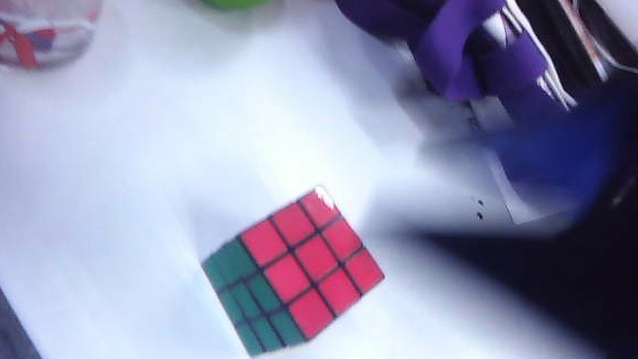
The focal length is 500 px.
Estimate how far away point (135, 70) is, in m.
0.293
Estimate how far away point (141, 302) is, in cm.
24.7
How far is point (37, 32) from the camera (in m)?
0.235
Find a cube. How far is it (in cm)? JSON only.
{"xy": [293, 271], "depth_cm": 22.5}
